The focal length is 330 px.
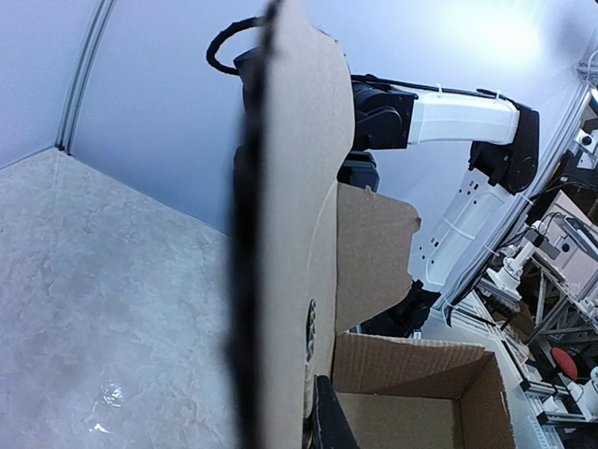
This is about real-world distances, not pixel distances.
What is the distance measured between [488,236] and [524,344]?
3102 millimetres

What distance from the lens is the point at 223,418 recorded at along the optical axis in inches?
12.25

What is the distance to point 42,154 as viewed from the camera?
51.9 centimetres

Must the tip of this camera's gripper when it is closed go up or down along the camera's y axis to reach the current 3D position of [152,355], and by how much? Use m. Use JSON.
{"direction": "down", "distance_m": 0.099}

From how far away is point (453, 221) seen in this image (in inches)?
17.89

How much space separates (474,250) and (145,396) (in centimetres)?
74.3

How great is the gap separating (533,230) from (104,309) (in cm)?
89.4

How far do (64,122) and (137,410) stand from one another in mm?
642

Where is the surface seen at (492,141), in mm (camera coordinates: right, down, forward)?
(238, -103, 351)

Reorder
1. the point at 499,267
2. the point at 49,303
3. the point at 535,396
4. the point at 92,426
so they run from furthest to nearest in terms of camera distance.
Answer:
the point at 499,267, the point at 535,396, the point at 49,303, the point at 92,426

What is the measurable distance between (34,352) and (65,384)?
0.168ft

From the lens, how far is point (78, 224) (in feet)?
1.435

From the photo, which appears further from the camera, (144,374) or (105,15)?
(105,15)

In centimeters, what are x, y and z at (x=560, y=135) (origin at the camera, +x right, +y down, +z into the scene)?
(60.8, -21.0, 58.4)

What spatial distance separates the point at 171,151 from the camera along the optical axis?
2.123 ft

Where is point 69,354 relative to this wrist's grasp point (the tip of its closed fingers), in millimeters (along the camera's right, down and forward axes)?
(-246, 86, 178)

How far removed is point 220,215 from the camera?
709mm

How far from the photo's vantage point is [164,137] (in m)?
0.635

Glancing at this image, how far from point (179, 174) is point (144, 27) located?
1.074ft

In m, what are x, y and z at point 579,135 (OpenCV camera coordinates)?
(0.669, -0.215, 0.568)

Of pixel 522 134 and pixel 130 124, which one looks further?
pixel 130 124

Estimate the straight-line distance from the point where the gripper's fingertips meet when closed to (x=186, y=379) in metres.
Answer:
0.297

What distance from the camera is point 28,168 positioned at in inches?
18.29

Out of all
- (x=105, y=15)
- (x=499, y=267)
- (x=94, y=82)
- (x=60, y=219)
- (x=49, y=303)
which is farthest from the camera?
(x=499, y=267)

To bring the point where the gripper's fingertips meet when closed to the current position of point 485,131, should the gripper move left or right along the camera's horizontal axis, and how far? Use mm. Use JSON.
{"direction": "right", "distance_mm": 218}

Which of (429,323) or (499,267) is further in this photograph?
(499,267)

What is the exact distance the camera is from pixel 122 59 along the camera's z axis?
0.564 m
